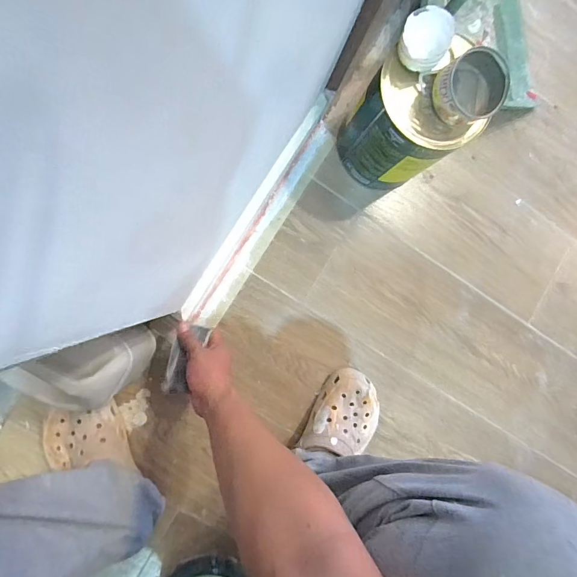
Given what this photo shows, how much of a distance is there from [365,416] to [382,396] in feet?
0.227

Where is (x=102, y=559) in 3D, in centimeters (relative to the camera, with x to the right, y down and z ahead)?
(-23.7, 34.5, 48.2)

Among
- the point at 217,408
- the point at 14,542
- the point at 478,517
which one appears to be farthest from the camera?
the point at 217,408

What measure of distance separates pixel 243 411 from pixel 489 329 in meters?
0.525

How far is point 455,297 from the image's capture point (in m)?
0.716

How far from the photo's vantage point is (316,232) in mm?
686

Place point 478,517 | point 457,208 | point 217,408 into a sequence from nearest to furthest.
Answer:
point 478,517, point 217,408, point 457,208

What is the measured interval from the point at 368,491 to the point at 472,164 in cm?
62.1

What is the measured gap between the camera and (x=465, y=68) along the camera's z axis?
0.497 metres

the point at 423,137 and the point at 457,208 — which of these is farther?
the point at 457,208

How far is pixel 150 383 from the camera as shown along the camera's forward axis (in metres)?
0.644

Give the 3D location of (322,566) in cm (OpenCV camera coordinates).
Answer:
(2.5, 20.5, 28.0)

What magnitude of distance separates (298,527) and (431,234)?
22.24 inches

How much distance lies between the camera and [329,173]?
69.1cm

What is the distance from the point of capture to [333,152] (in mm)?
692

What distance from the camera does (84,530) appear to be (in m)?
0.453

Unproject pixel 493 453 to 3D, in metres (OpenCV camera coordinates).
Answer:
(0.391, 0.314, 0.724)

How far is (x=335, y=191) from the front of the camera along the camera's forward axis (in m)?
0.695

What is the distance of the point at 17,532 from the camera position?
36.2 centimetres

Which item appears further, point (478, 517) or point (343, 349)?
point (343, 349)

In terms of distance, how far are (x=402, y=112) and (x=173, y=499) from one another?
699mm

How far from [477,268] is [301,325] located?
35.5 centimetres
